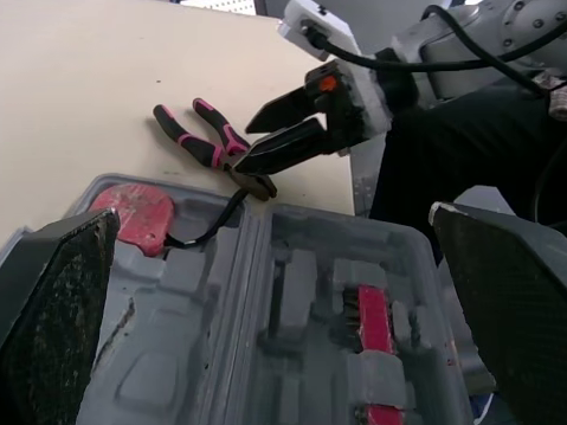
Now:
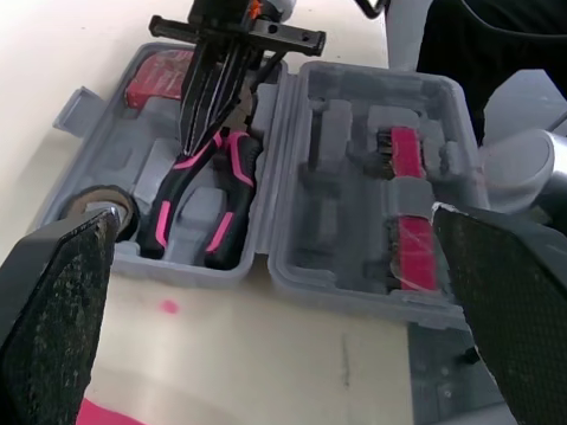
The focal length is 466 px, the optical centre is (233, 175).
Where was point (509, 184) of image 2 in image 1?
hidden
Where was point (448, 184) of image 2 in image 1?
[419, 357]
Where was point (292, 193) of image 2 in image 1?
[249, 369]
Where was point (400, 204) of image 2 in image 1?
[369, 386]
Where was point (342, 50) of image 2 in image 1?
[309, 190]
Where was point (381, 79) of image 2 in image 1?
[346, 227]
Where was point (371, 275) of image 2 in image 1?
out of view
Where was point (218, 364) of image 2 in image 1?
out of view
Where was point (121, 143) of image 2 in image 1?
hidden
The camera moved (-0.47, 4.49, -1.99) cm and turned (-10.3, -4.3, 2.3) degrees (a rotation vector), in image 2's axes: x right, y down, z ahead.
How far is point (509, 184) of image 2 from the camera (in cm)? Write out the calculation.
In image 1: hidden, so can't triangulate
Depth: about 39.9 cm
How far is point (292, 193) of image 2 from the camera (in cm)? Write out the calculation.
In image 1: (249, 369)
Lens distortion: small
Without the rotation = (249, 369) rotated by (10.3, 4.3, -2.3) degrees = (288, 276)
Parallax in y = 276 - 193 = 83 px
Pixels from centre = 276 - 175 = 101 px
Depth = (focal length * move down - pixels from centre * move ahead) / parallax = (466 * 4.49 - 101 * (-1.99)) / 83 = (2092.34 - (-200.99)) / 83 = 2293.33 / 83 = 27.6 cm
